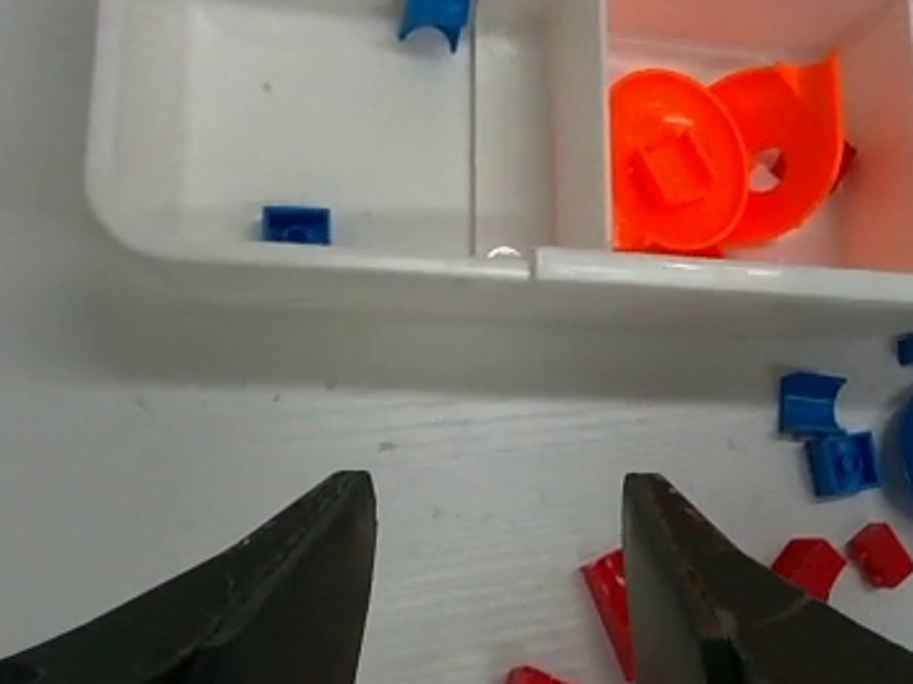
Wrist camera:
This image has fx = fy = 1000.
For an observer opposite the camera and looking at it, does the blue square lego seen at column 286, row 225 appear to the right of the small blue lego seen at column 433, row 3?
Yes.
Were the blue square lego seen at column 286, row 225 and the small blue lego seen at column 433, row 3 swapped, would the camera then see the small blue lego seen at column 433, row 3 to the right or left of the blue square lego seen at column 286, row 225?
Left.
